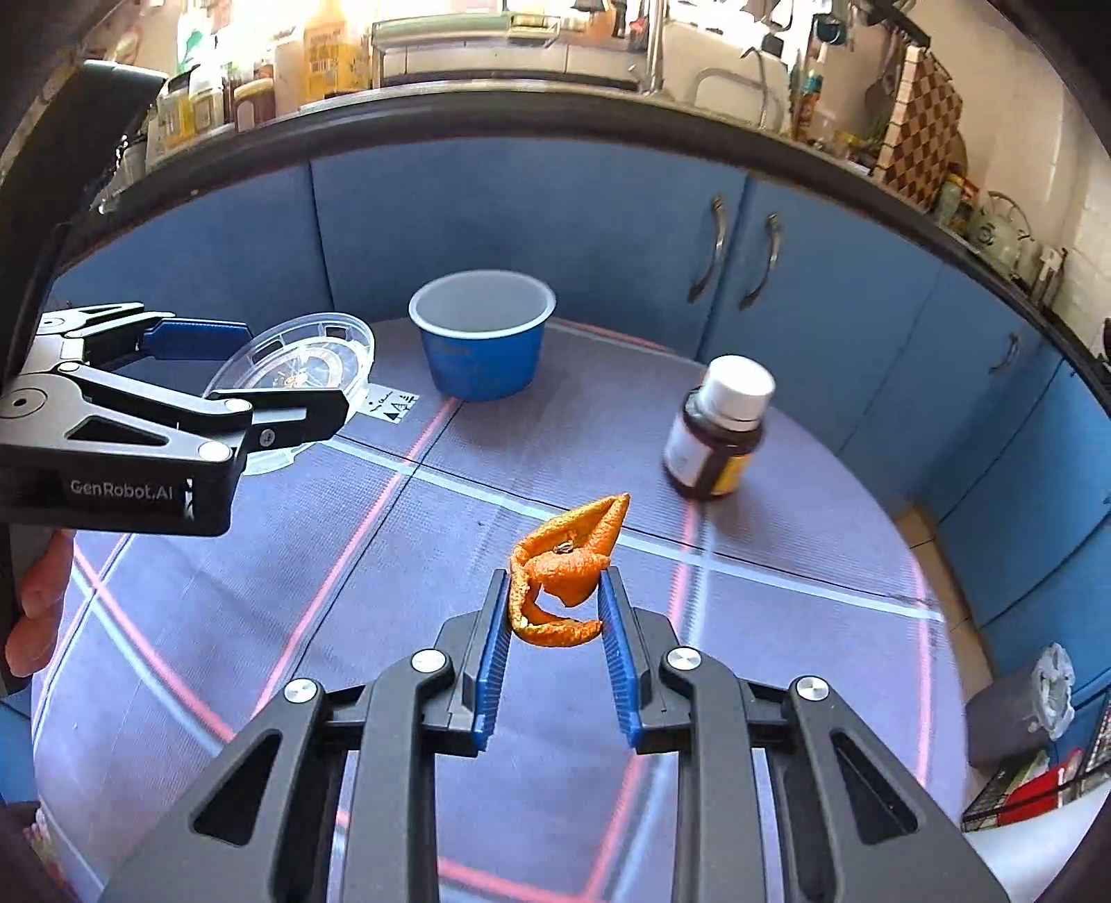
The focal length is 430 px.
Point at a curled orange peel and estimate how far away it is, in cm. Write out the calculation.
Location: (561, 559)
Edge pixels: (511, 553), (599, 573)
Apparent span = √((599 - 511)² + (573 - 553)²) = 90 px
Real span ≈ 2.7 cm
Distance = focal length · real span / apparent span = 430 · 2.7 / 90 = 12.9 cm
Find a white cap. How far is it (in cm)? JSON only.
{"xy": [734, 393], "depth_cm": 17.2}
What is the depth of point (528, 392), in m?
0.261
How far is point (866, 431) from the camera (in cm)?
60.7
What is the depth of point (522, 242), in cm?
31.9
